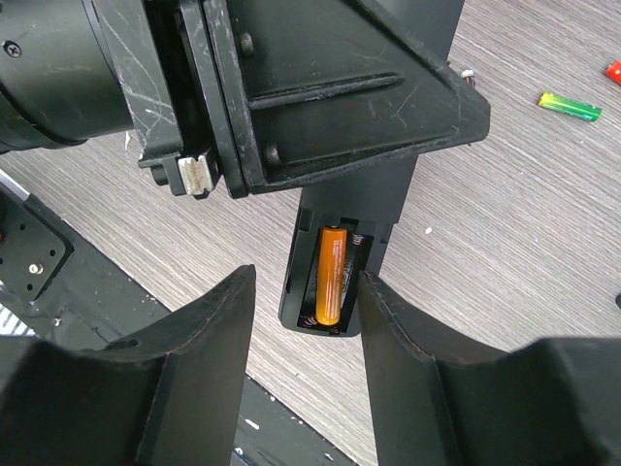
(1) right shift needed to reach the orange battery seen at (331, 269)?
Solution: Yes.
